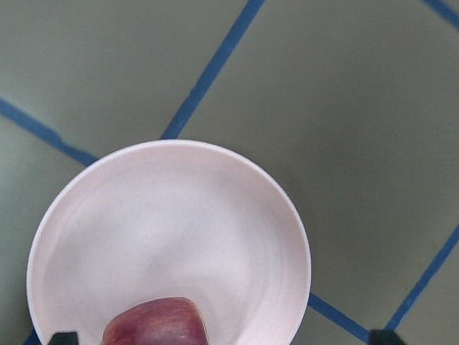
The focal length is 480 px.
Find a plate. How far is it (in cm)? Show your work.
Position in the image: (168, 217)
Endpoints: (28, 269), (309, 276)
Size in the image = √((309 − 28)² + (276 − 269)²) = 281 px
True size ≈ 19.4 cm
Distance from the camera = focal length × true size ÷ size in the image = 480 × 19.4 ÷ 281 = 33.1 cm
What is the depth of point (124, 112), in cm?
33.2
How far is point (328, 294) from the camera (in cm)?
38.2
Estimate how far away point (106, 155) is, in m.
0.34
